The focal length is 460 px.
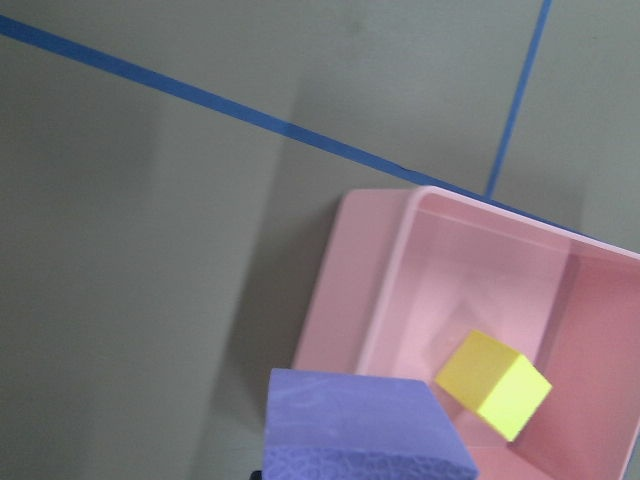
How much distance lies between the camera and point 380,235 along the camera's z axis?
31.4 centimetres

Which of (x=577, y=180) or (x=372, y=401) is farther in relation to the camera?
(x=577, y=180)

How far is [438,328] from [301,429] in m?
0.321

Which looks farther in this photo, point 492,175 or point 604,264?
point 604,264

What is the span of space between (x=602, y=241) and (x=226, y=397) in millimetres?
437

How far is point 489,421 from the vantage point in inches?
15.63

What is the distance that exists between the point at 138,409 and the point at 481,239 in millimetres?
321

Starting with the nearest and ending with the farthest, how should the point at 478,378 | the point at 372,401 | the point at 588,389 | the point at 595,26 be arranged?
the point at 372,401
the point at 478,378
the point at 595,26
the point at 588,389

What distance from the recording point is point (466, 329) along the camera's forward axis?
444mm

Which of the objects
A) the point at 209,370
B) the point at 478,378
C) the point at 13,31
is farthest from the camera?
the point at 478,378

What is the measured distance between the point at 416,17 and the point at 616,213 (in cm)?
33.2

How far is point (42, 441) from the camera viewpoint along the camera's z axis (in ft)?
1.018

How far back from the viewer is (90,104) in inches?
11.23

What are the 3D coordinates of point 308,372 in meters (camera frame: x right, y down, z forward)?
(-0.004, 0.046, 0.165)

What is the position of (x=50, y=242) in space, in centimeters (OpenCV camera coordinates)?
(-16.9, 0.0, 29.1)

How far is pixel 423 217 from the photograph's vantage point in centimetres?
39.9

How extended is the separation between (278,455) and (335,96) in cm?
28.5

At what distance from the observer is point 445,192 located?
0.287 meters

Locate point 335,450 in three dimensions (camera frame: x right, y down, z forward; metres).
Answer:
(0.004, 0.055, 0.122)

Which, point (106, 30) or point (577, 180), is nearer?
point (106, 30)

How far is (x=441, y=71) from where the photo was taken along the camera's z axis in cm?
38.7

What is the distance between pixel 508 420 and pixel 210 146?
33.8cm

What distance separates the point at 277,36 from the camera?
0.324 meters
